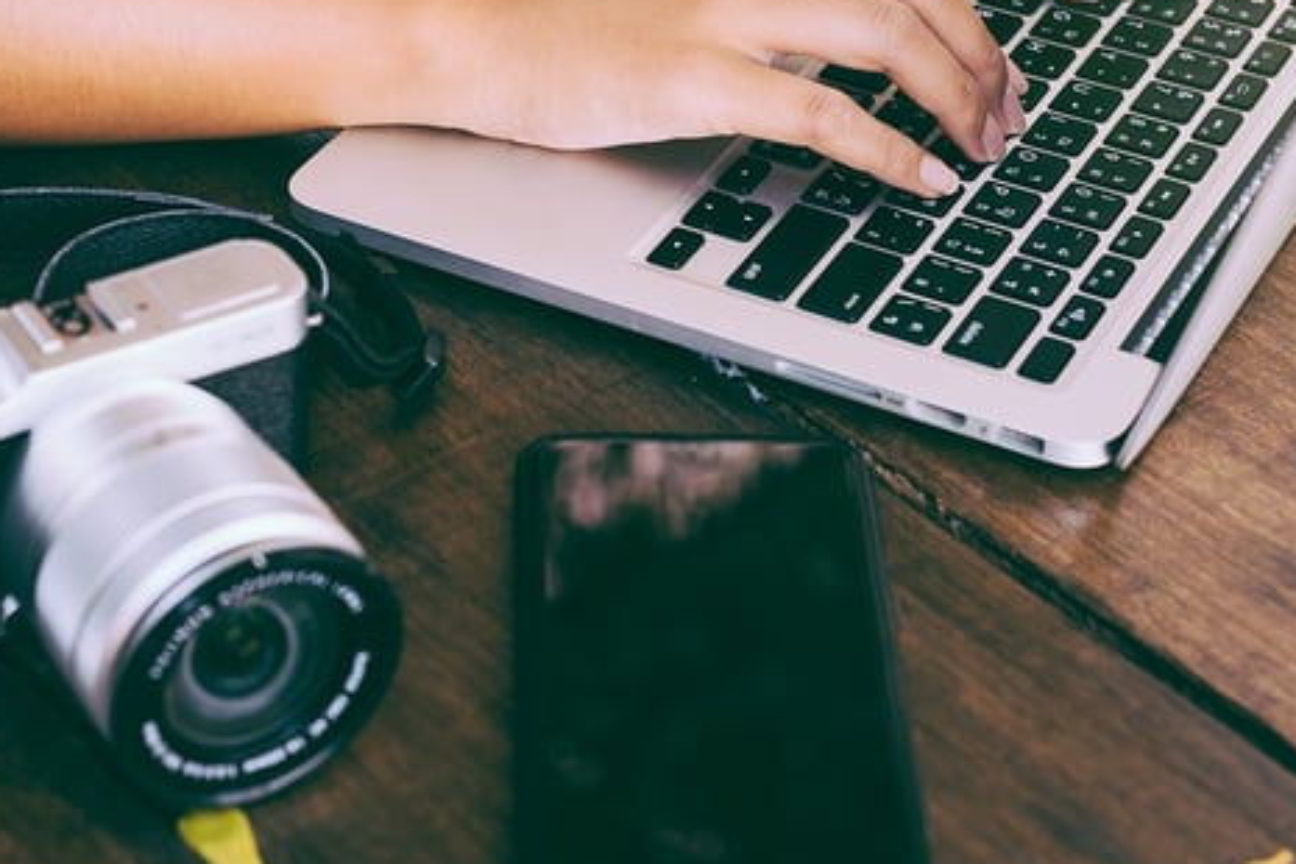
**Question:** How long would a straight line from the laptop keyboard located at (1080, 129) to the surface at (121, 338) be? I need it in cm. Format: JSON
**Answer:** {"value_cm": 29.0}

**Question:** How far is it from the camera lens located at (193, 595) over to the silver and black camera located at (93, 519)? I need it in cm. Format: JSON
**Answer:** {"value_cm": 2.8}

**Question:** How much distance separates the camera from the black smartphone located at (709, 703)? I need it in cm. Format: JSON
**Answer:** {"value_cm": 67.2}

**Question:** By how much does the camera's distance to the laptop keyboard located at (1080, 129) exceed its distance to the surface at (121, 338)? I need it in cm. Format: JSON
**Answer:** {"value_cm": 16.6}

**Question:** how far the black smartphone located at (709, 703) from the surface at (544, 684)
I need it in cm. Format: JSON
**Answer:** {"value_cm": 3.5}

